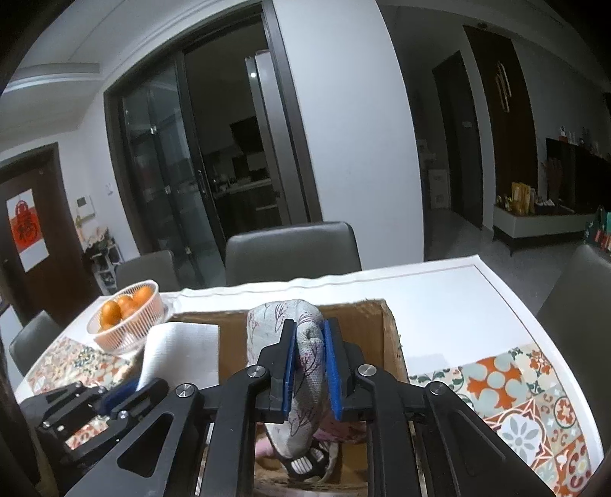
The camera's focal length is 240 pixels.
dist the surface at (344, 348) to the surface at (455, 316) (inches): 13.3
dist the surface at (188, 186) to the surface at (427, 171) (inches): 115.8
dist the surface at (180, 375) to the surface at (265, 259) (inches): 18.5
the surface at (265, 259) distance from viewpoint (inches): 24.0
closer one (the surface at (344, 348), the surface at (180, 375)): surface at (344, 348)
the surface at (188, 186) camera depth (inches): 57.6
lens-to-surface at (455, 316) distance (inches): 13.2
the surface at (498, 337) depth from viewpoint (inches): 10.3
